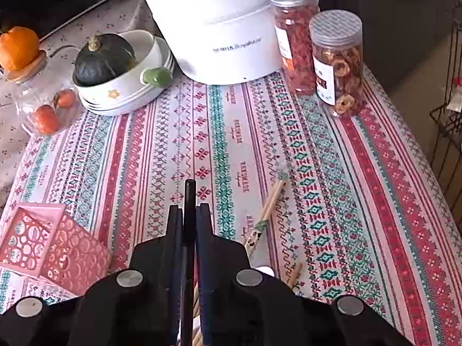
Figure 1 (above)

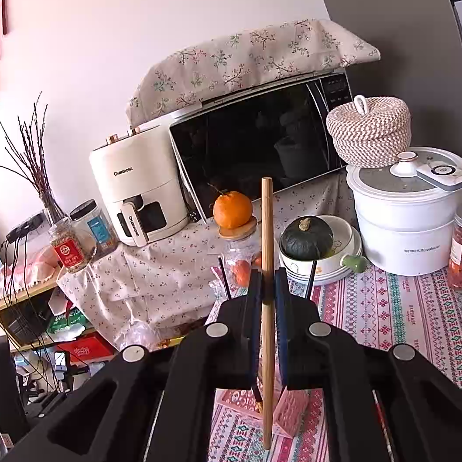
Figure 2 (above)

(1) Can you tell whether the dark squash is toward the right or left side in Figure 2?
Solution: right
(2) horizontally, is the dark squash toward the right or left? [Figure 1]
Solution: left
